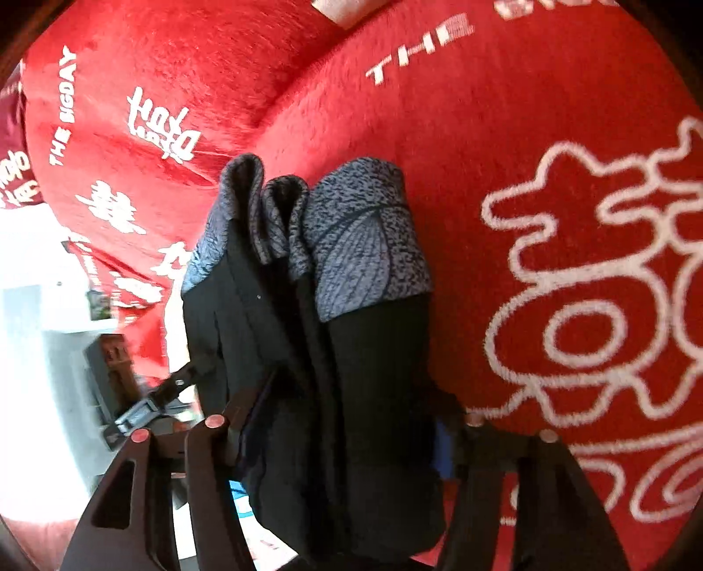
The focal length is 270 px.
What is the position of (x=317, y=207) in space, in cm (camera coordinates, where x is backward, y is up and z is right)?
(-10.7, 3.7, -1.2)

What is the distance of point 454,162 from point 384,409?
4.98 inches

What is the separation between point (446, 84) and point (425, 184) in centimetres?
7.4

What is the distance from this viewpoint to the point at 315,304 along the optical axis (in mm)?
105

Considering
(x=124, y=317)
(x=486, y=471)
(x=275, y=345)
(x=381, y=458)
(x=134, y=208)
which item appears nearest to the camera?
(x=486, y=471)

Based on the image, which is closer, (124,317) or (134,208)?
(134,208)

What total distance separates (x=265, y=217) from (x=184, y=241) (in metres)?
0.600

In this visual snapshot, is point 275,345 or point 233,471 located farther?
point 275,345

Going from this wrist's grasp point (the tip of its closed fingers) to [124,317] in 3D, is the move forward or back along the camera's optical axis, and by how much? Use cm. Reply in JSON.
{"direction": "forward", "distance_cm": 105.4}

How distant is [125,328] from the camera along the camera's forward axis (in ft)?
3.641

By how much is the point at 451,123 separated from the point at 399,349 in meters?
0.130

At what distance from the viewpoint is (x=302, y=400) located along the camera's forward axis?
0.357ft

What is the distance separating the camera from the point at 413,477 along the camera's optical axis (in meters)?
0.079

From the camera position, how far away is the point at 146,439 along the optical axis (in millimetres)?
61

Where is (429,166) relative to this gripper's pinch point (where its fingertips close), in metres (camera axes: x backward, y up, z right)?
(-0.007, 0.112, 0.047)

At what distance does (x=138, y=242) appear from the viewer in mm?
561

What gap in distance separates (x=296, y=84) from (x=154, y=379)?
145.5 centimetres

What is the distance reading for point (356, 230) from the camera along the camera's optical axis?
97mm

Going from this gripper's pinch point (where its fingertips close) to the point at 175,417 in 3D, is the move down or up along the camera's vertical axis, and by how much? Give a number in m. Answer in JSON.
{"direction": "down", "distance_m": 0.102}

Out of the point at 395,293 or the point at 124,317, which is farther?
the point at 124,317

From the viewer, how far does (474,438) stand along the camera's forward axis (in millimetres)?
67

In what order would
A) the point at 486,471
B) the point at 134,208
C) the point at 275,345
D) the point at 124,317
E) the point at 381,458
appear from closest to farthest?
the point at 486,471 → the point at 381,458 → the point at 275,345 → the point at 134,208 → the point at 124,317

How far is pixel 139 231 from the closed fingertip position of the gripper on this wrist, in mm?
670

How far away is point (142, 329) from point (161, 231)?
924mm

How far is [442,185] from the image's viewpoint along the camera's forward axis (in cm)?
13.1

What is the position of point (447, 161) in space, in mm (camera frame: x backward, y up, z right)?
(-128, 75, 56)

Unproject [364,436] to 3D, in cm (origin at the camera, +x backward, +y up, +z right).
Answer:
(-8.7, -4.9, 0.7)
